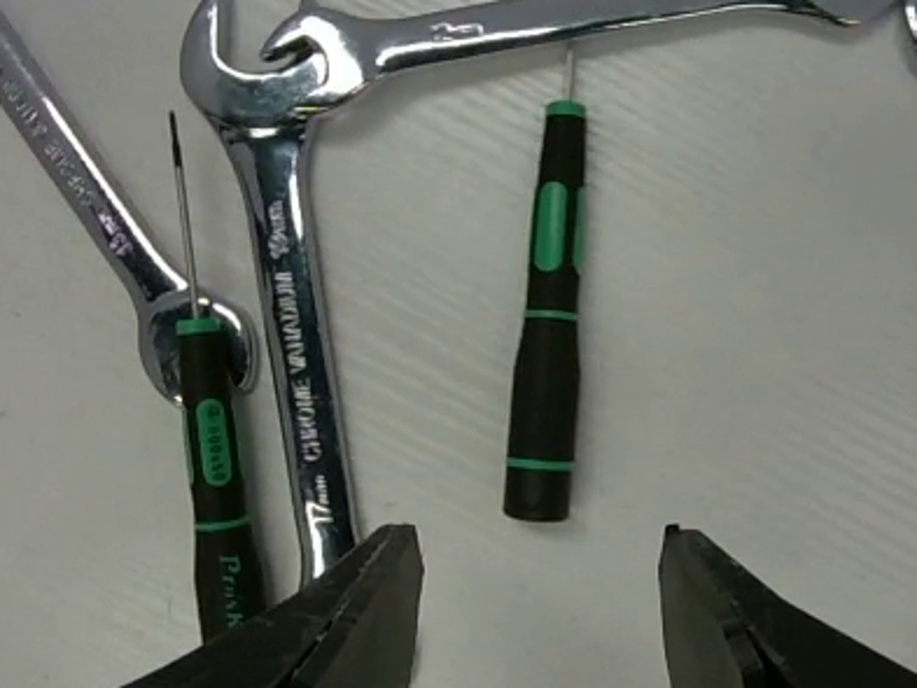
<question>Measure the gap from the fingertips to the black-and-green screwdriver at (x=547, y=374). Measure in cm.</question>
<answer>7.1 centimeters</answer>
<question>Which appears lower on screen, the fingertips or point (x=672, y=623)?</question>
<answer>point (x=672, y=623)</answer>
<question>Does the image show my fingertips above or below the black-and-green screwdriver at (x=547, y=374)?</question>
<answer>below</answer>
